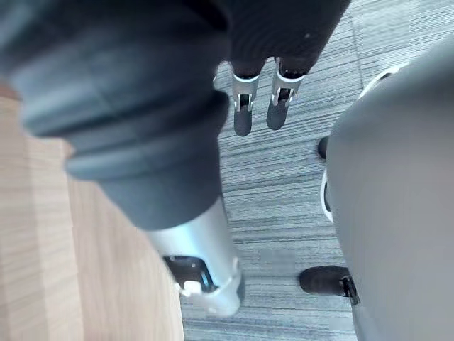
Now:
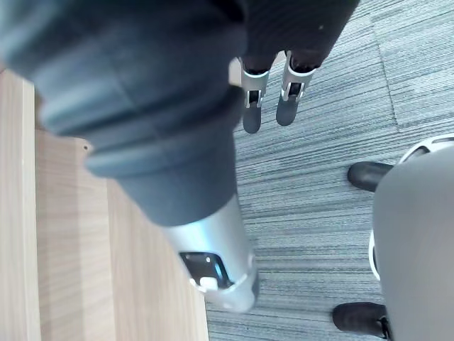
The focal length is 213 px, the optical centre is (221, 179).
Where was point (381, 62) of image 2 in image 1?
[353, 36]
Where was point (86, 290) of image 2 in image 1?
[48, 271]
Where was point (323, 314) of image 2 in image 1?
[291, 278]
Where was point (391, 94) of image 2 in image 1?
[361, 68]
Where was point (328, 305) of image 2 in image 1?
[295, 270]
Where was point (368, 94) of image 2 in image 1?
[340, 68]
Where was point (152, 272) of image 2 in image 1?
[122, 249]
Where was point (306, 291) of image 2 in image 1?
[276, 259]
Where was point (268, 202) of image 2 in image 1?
[242, 175]
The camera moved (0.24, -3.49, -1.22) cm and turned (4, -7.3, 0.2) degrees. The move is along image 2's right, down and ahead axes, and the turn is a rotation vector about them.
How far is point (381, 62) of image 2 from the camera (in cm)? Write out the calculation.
In image 1: (353, 36)
Lens distortion: small
Corrected for the turn = (353, 36) rotated by (-4, 7.3, -0.2) degrees = (386, 44)
Parallax in y = 44 - 62 = -18 px
Pixels from centre = 44 - 179 = -135 px
Depth = (focal length * move down - pixels from centre * move ahead) / parallax = (213 * (-3.49) - (-135) * (-1.22)) / (-18) = (-743.37 - 164.7) / (-18) = -908.07 / (-18) = 50.4 cm
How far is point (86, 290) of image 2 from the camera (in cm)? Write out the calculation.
In image 1: (48, 271)
Lens distortion: small
Corrected for the turn = (48, 271) rotated by (-4, 7.3, -0.2) degrees = (85, 281)
Parallax in y = 281 - 290 = -9 px, too small to triangulate
Depth by eye: about 70.4 cm
